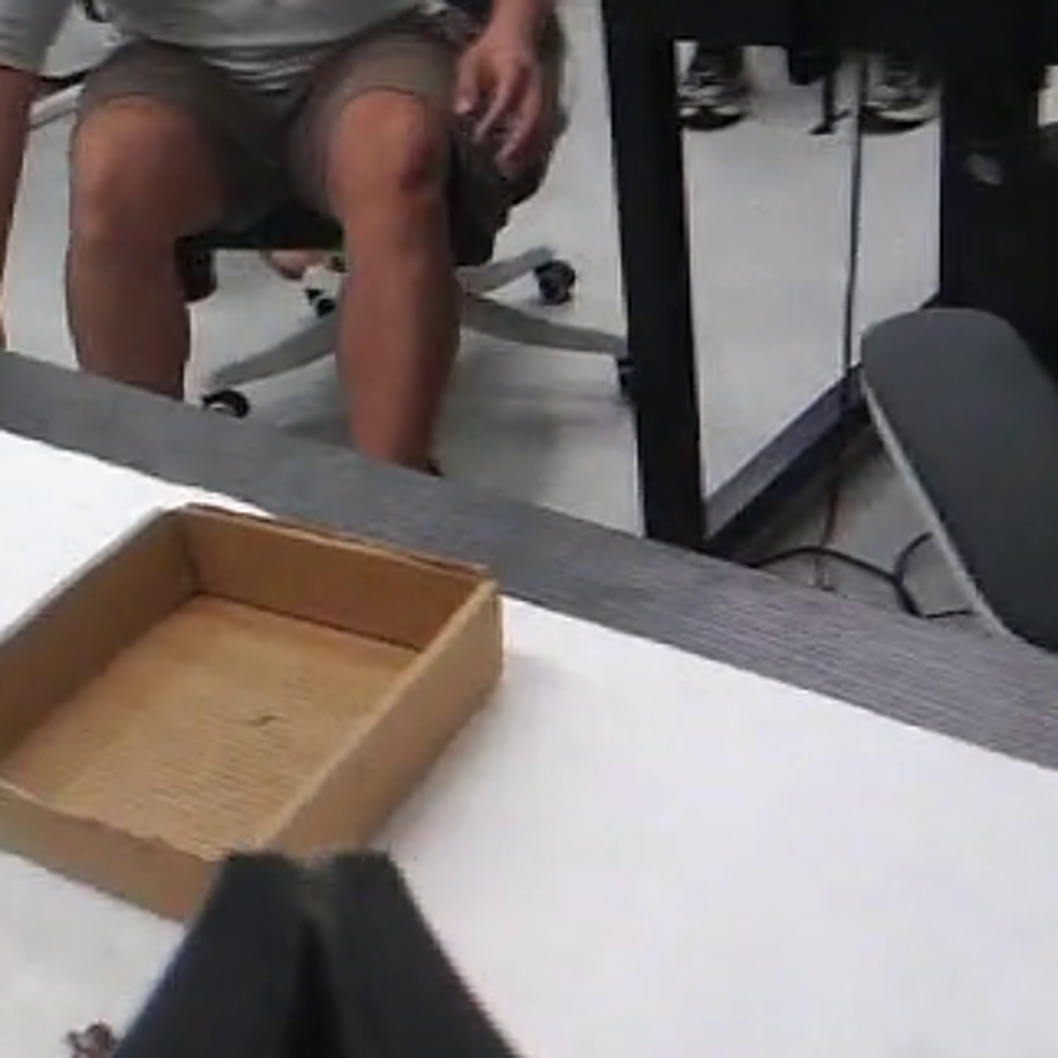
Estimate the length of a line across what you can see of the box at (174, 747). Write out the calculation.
Real size ~ 17.0 cm
Edges: (41, 858), (407, 553)
Size in pixels = sqrt((407 - 41)**2 + (858 - 553)**2) = 476 px
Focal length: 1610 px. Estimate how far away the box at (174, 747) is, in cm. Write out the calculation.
Distance = focal length * real size / size in pixels = 1610 * 17.0 / 476 = 57.5 cm
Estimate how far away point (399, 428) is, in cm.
159.4
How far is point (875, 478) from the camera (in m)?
1.99
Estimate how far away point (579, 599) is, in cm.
62.5
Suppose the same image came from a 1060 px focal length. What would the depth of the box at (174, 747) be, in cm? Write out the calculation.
Distance = focal length * real size / size in pixels = 1060 * 17.0 / 476 = 37.9 cm
